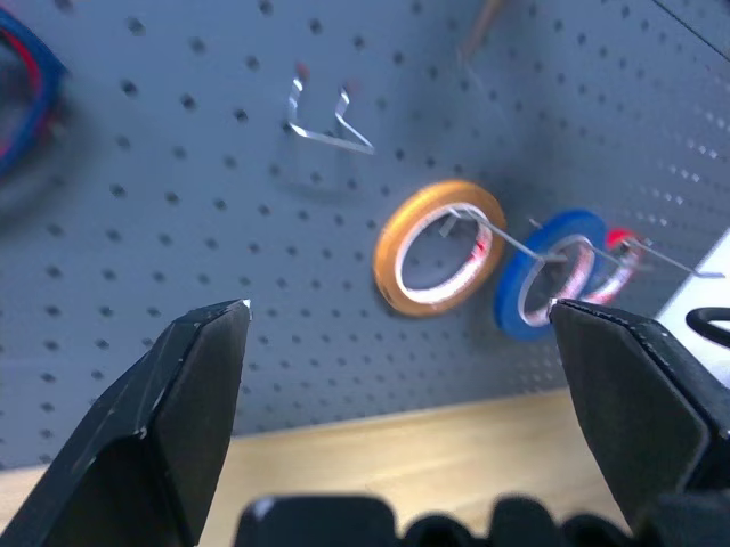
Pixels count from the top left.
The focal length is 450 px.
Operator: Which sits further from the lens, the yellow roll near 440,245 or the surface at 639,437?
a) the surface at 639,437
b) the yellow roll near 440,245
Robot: b
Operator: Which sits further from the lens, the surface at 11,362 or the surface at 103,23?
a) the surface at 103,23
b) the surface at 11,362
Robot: b
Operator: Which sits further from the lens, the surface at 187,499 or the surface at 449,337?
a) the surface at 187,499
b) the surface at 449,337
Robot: b
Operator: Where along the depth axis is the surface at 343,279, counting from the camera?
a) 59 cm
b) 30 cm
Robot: b
